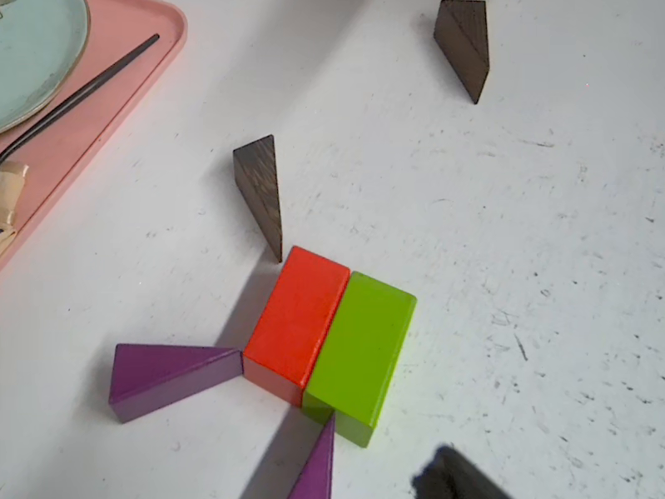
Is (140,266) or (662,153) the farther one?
(662,153)

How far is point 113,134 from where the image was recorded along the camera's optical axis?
35.3cm

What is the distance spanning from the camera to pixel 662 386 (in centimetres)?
31.2

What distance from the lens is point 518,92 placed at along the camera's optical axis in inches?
15.51

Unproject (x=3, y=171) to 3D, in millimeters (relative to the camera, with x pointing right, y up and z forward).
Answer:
(-210, 44, 322)

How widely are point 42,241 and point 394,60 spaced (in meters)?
0.260

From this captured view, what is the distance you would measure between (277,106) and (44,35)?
0.190 meters

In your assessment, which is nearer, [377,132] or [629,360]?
[629,360]

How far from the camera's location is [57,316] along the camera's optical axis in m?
0.290

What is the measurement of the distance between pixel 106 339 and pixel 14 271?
0.238 feet

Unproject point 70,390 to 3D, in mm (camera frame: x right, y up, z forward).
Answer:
(-131, -69, 273)

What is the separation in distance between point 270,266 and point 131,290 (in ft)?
0.256

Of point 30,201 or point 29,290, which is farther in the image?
point 30,201

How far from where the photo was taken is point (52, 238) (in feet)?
1.023

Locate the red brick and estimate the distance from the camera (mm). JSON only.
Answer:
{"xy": [297, 323], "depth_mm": 273}

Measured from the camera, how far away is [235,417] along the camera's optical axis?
280mm

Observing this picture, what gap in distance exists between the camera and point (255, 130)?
0.364 m

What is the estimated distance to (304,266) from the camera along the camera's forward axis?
288mm
